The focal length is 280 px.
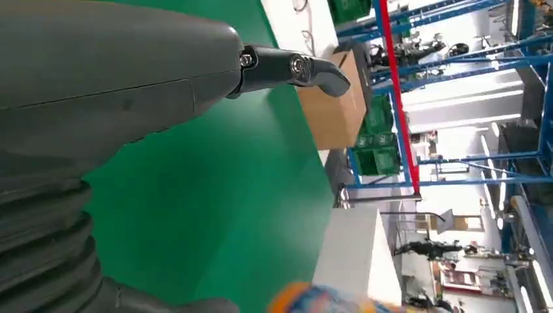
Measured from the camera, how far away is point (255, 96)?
617 mm
